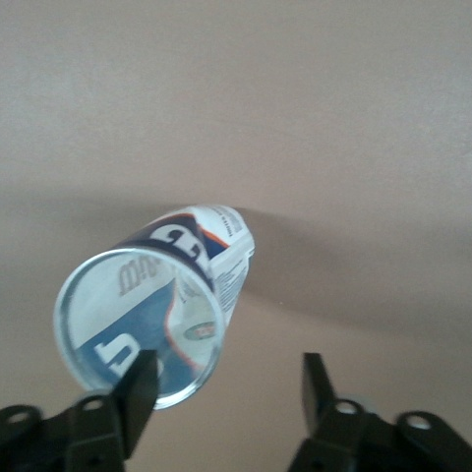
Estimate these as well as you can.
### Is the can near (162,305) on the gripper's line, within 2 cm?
No

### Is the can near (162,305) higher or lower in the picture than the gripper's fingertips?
Higher

